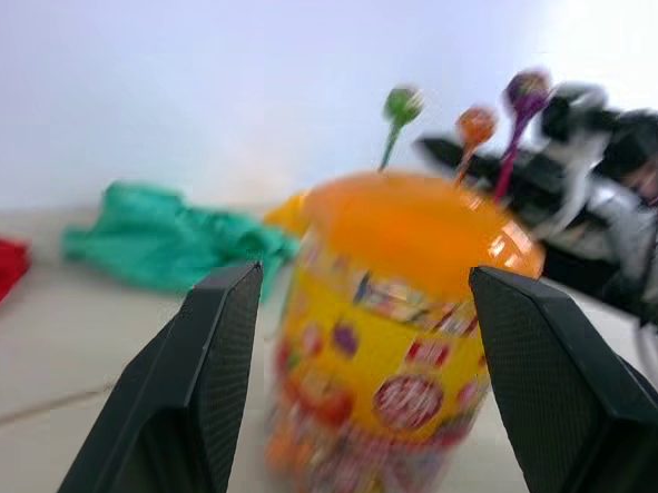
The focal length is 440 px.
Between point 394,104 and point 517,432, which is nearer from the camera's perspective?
point 517,432

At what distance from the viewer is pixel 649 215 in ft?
1.112

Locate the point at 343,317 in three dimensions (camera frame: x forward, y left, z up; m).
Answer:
(0.223, -0.007, -0.036)

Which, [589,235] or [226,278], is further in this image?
[589,235]

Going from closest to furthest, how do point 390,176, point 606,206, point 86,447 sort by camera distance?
point 86,447 < point 390,176 < point 606,206

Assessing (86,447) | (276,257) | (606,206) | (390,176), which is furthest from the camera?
(276,257)

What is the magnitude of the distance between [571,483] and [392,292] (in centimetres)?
14.4

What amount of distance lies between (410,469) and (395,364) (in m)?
0.075

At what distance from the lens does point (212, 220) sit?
0.584m

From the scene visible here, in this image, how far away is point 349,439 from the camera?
245mm

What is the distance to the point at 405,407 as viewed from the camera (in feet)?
0.746

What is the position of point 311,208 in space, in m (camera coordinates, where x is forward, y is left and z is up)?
(0.243, 0.010, 0.021)

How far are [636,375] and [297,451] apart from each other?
24.1cm

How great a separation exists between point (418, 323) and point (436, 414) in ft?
0.193

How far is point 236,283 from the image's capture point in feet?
0.270

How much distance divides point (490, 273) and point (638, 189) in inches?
12.45

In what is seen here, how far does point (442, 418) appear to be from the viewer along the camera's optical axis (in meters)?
0.231

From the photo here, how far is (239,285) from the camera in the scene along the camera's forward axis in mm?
83

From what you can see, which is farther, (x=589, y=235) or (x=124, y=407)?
(x=589, y=235)

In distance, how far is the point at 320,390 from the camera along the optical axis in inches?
9.60

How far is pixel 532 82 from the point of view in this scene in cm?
24.7

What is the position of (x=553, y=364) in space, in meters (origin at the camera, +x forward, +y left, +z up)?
(0.066, -0.034, -0.018)
